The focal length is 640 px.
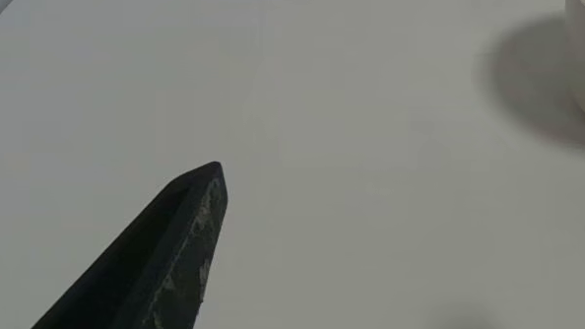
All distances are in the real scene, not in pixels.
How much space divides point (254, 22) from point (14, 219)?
0.527 feet

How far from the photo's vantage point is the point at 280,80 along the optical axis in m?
0.32

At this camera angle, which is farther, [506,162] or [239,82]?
[239,82]

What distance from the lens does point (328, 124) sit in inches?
11.30

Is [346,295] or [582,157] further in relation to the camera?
[582,157]

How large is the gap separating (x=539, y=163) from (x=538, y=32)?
0.10 metres

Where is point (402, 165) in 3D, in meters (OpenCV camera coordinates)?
(0.046, 0.001, 0.259)

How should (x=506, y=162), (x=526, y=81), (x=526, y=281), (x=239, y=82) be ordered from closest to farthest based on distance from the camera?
(x=526, y=281) < (x=506, y=162) < (x=526, y=81) < (x=239, y=82)

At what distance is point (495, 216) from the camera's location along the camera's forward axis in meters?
0.23

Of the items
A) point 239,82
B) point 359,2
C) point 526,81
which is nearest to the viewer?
point 526,81

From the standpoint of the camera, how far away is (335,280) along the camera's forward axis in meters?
0.22

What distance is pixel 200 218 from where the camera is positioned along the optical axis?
0.11m

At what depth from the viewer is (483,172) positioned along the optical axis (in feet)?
0.81

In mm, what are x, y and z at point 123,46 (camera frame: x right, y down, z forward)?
(-89, -63, 366)

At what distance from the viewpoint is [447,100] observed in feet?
0.93

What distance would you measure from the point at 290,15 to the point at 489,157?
0.16 metres

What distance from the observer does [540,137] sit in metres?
0.26

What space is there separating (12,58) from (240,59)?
0.426 feet

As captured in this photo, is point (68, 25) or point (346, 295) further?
point (68, 25)

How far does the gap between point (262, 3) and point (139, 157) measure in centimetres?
13.3

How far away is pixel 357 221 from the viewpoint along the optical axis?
242mm

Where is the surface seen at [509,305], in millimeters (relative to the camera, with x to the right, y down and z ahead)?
(72, 47, 202)

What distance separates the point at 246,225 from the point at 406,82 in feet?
0.35
